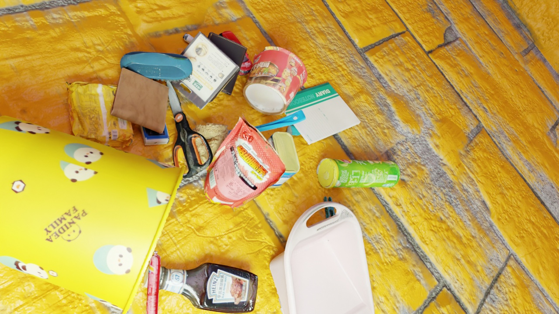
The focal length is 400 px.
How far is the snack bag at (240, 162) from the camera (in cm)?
74.1
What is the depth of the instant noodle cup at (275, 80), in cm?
94.1
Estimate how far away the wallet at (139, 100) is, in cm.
77.7
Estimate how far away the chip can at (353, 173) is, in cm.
98.9
